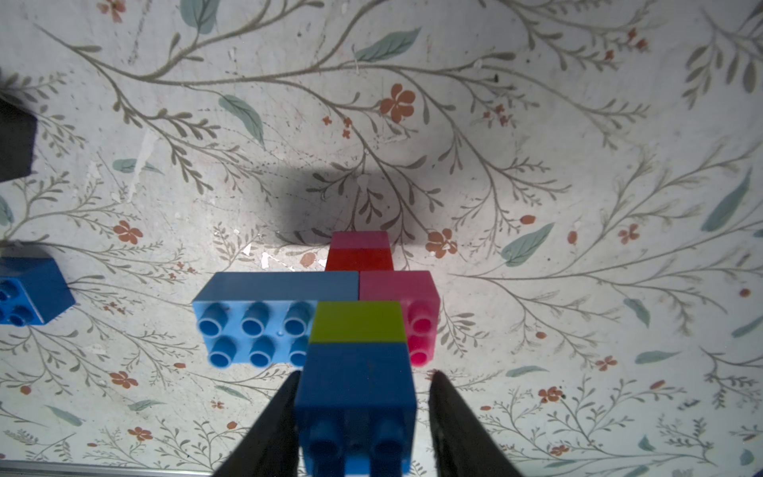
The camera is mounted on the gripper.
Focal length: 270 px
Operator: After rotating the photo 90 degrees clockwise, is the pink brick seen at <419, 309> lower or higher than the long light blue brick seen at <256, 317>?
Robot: lower
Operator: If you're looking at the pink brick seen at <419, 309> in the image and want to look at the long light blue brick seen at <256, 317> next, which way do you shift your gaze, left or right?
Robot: left
